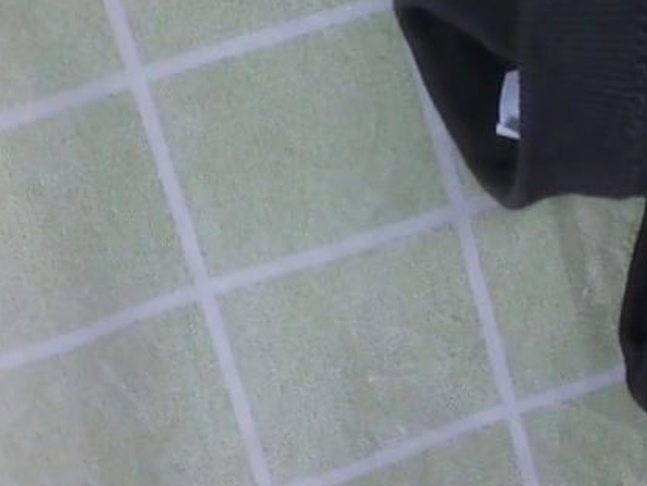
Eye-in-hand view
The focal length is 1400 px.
what depth is the spot at [36, 323] at
(Unit: m) No need to be exact.
=> I'd say 0.24 m.
What's the range from the camera to the spot at [610, 324]? (Unit: m) No need to be exact.
=> I'd estimate 0.26 m.
Tell me the distance between the camera and the spot at [196, 94]. (Unit: m) No need to be exact.
=> Approximately 0.24 m.
From this vantage point, how far off is the spot at [319, 405]? (Unit: m) No need to be exact.
=> It's 0.25 m away.
Please tell me the depth of the spot at [78, 103] as seen from the camera. (Unit: m) No need to be exact.
=> About 0.24 m from the camera.
Tell me the distance from the viewpoint to the spot at [386, 284]. (Unit: m) No need to be exact.
=> Maybe 0.25 m.
